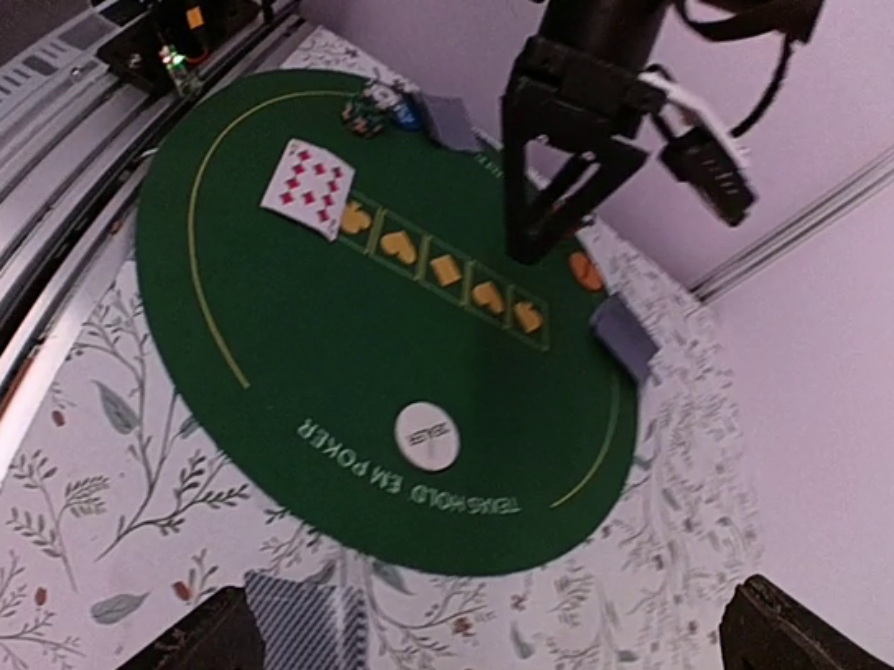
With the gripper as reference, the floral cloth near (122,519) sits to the left.
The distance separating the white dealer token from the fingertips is 27.1 cm.
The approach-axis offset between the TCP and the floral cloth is 10.0 cm.
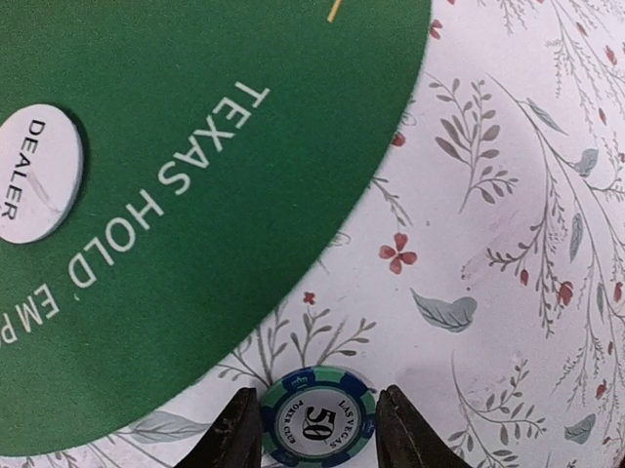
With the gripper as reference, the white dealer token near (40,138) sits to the left.
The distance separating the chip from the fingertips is 0.6 cm.
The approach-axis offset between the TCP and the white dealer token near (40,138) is 2.4 cm.
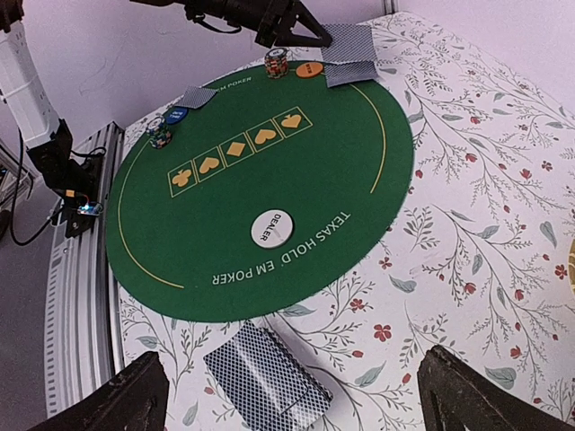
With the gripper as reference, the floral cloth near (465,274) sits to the right.
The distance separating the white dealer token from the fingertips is 24.6 cm.
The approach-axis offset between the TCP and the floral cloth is 14.4 cm.
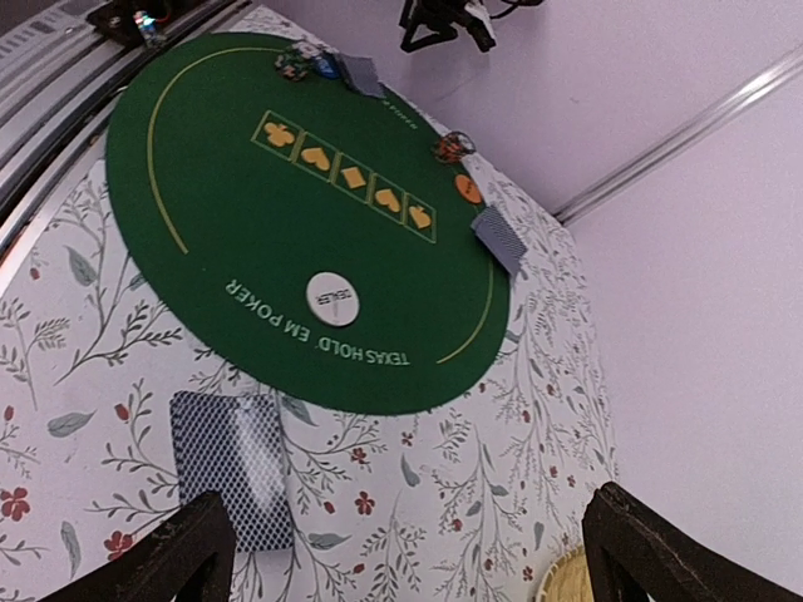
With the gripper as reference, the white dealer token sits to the left.
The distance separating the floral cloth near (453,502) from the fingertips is 26.8 cm.
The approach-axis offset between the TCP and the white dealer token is 24.6 cm.
